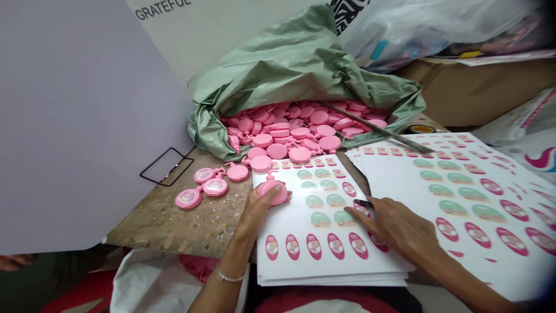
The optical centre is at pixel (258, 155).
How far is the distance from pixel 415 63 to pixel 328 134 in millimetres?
620

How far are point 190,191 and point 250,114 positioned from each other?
438mm

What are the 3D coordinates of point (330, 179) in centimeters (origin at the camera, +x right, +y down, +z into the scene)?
(18.9, 8.3, 35.6)

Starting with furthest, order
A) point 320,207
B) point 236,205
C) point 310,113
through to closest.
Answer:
point 310,113 → point 236,205 → point 320,207

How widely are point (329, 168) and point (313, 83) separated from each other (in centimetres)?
34.7

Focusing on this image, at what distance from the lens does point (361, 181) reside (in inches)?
14.21

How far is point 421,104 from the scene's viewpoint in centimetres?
41.4

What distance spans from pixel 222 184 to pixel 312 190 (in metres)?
0.243

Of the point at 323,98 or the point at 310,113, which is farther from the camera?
the point at 310,113

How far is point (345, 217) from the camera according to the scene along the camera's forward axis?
11.26 inches

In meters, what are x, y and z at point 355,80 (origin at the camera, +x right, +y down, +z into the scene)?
(0.308, -0.315, 0.428)

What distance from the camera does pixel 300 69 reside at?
0.378m

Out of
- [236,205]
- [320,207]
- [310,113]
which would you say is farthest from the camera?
[310,113]

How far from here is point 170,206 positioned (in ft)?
1.296

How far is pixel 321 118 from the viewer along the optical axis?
1.692ft

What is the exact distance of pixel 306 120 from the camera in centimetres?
56.8

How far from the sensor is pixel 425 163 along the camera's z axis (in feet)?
1.176

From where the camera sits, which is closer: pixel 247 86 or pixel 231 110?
pixel 247 86

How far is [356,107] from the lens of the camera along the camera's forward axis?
0.521 meters

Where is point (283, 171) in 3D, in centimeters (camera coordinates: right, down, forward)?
(7.4, 6.1, 39.8)

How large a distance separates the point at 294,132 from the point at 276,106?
0.206 meters

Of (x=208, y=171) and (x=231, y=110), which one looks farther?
(x=231, y=110)

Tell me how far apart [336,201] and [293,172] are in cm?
13.5
